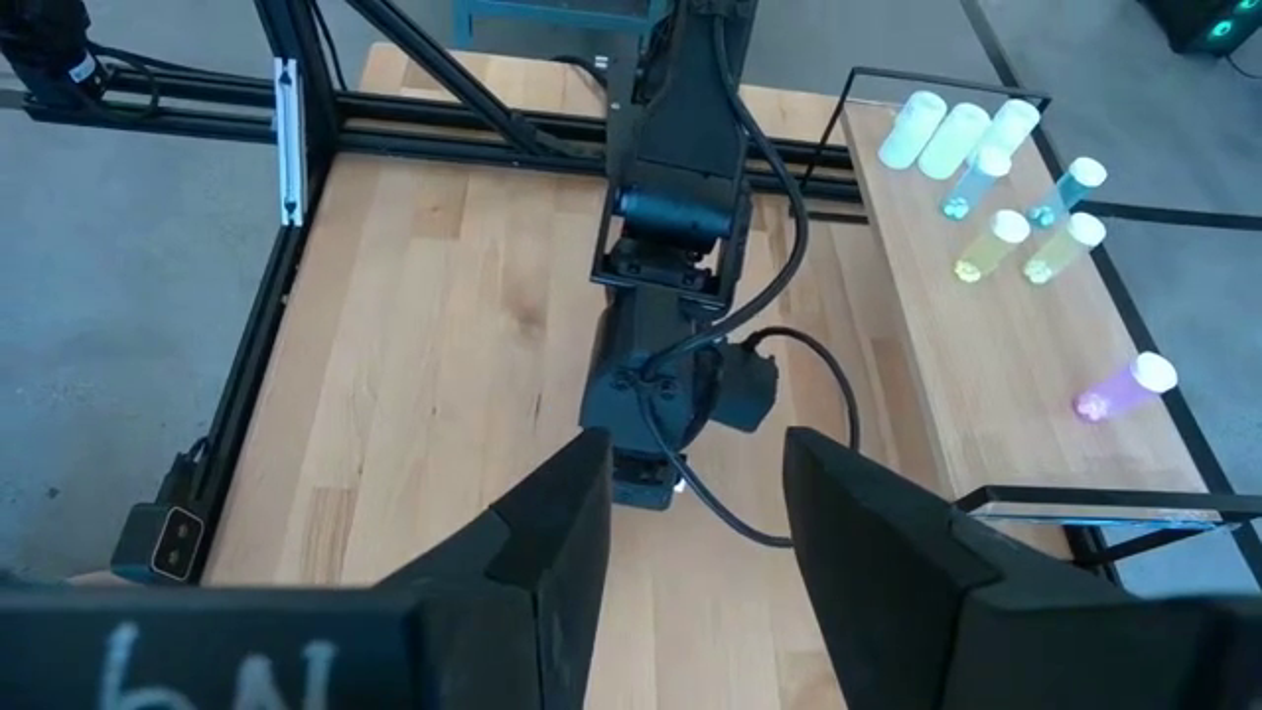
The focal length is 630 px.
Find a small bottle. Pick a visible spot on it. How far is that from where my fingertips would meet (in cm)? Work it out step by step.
Where the fingertips would meet: at (689, 456), depth ≈ 10.9 cm
Small bottle: at (1006, 233), depth ≈ 46.4 cm
Forward = object depth − fingertip depth = 46.4 − 10.9 = 35.5 cm
Right of the fingertips ≈ 27.0 cm
Down from the fingertips ≈ -10.4 cm
Total distance = √(forward² + right² + down²) = √(35.5² + 27.0² + (-10.4)²) = 45.8 cm
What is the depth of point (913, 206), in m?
0.55
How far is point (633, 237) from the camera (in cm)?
36.0
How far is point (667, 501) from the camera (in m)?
0.41
